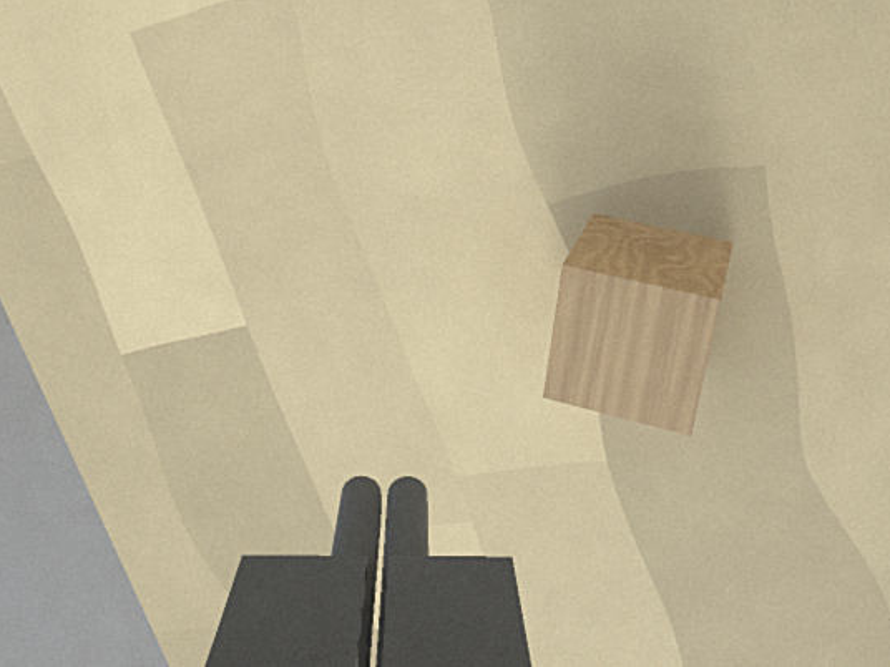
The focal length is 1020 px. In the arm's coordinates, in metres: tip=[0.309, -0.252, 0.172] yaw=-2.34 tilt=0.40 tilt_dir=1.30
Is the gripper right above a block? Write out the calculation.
Block: at (636, 322)
Going straight down, the gripper lands at: (532, 275)
Error right in the image ≈ 0.030 m
Error up in the image ≈ 0.008 m, after correcting for the viewing angle (in raw pixels, the point is below the landing spot)
Image right, in the arm's axes = (cos(yaw), sin(yaw)) = (cos(-2.34), sin(-2.34)) = (-0.696, -0.718)
Image up, in the arm's axes = (-sin(yaw), cos(yaw)) = (0.718, -0.696)
Move = error right × image right + error up × image up = 0.030 × (-0.696, -0.718) + 0.008 × (0.718, -0.696) = (-0.015, -0.027) m
New position = tip + move = (0.309, -0.252) + (-0.015, -0.027) = (0.294, -0.279) m
Distance to move = √((-0.015)² + (-0.027)²) = 0.031 m
Lined up (within 0.02 m)? 0.031 ≥ 0.02, so no
